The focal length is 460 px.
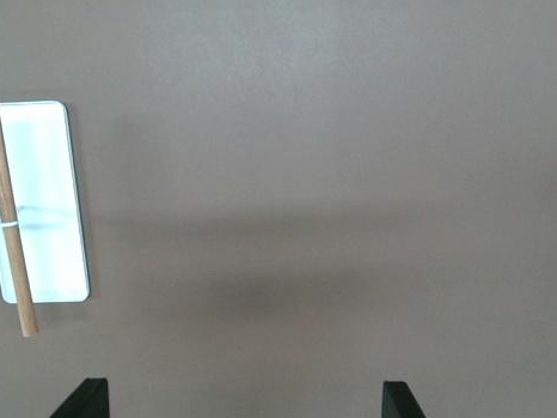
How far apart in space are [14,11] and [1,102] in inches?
3.96

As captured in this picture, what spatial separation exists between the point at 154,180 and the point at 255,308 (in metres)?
0.199

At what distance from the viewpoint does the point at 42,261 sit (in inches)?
22.05

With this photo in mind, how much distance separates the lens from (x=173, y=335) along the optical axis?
0.585m

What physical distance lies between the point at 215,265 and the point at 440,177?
0.943 feet

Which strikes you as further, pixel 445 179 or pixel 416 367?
pixel 416 367

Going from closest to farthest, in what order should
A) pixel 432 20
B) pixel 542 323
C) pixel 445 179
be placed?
1. pixel 432 20
2. pixel 445 179
3. pixel 542 323

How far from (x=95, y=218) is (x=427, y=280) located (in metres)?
0.411

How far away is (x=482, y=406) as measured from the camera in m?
0.605

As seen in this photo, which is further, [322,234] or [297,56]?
[322,234]

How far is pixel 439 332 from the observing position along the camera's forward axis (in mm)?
583

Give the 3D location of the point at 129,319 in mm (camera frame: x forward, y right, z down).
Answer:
(581, -187, 139)

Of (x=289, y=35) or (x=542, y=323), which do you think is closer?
(x=289, y=35)

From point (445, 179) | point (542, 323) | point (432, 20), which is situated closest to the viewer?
point (432, 20)

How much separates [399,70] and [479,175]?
0.155m

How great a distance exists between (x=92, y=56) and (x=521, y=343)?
62.4cm

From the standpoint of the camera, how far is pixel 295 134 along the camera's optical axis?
1.749ft

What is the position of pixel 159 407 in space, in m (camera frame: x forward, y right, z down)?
(0.607, -0.157, 0.263)

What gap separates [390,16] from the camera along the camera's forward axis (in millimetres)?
507

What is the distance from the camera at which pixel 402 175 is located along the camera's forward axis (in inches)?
21.36

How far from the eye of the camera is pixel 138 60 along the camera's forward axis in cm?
51.7

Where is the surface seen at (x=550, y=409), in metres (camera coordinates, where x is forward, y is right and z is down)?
(0.606, 0.360, 0.265)

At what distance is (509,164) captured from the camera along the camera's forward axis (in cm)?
54.0
